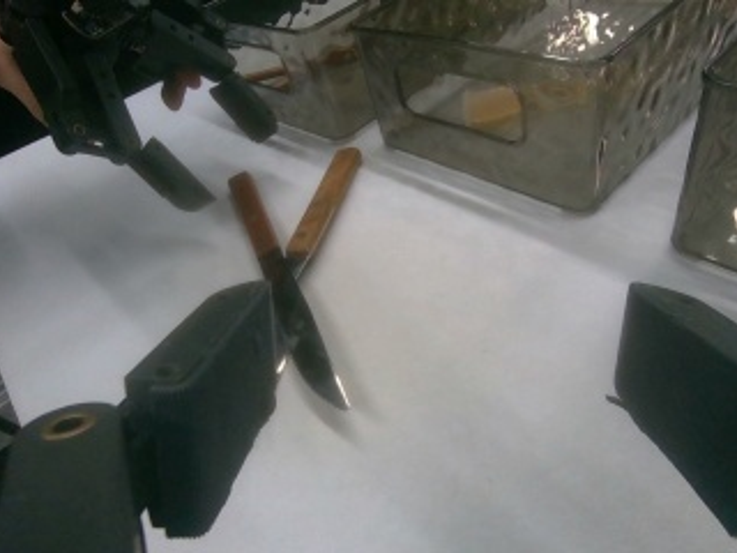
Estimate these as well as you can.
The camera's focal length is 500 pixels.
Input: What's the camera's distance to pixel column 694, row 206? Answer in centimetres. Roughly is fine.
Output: 19
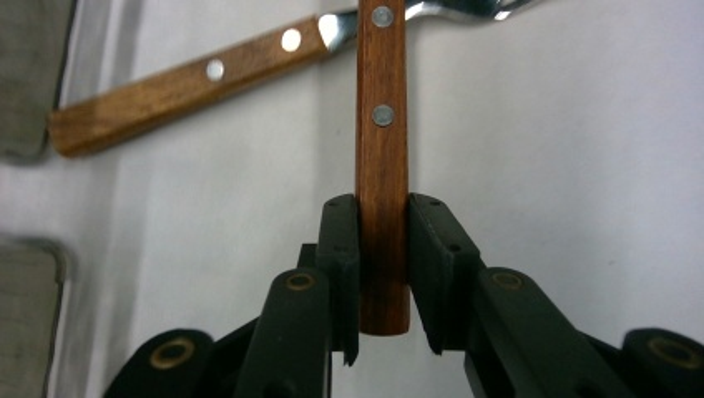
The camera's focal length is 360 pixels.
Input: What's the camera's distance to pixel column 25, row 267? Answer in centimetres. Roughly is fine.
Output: 11
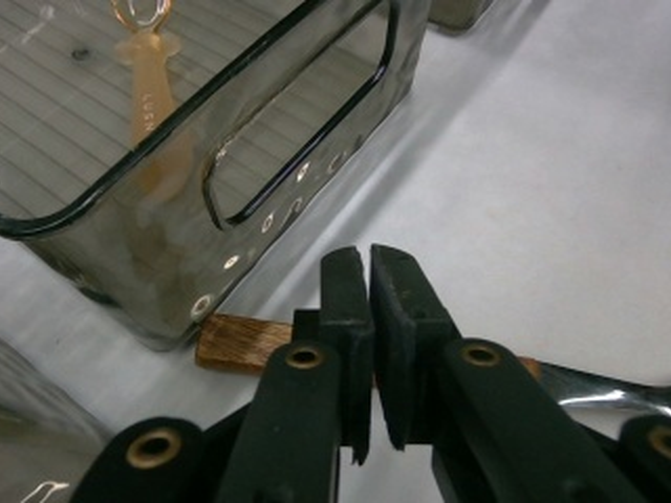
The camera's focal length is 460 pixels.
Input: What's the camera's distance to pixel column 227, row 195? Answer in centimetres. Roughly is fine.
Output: 17
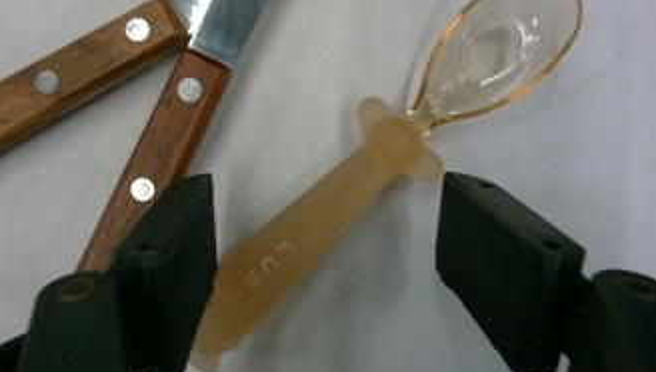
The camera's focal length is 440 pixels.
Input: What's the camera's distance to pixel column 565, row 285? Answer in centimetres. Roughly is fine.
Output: 7
